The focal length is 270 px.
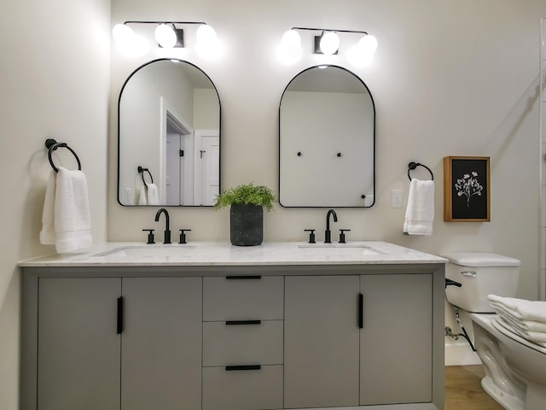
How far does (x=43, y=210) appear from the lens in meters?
1.09

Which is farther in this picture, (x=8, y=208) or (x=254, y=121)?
(x=254, y=121)

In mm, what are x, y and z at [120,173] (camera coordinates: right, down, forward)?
(-909, -186, 1625)

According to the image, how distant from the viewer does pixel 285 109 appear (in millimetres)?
1670

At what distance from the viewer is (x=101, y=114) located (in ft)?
5.05

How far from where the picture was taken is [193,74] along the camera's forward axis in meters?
1.65

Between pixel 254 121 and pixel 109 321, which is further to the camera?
pixel 254 121

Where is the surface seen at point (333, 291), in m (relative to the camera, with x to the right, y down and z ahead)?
(0.26, 0.37, 1.16)

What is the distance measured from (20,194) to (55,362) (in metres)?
0.67

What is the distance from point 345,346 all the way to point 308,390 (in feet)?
0.79

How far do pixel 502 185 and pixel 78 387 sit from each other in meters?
2.50

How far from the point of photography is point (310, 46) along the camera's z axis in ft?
5.57

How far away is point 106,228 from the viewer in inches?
63.3

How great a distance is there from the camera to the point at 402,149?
1730mm

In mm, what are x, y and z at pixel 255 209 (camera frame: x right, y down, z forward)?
(-96, 26, 1489)

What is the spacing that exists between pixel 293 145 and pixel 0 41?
4.30 feet

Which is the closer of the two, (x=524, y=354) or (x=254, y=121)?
(x=524, y=354)

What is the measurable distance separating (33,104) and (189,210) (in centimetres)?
85

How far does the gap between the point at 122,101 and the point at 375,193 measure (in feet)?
5.39

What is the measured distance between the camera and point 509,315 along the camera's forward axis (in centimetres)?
119

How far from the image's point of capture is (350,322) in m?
1.16
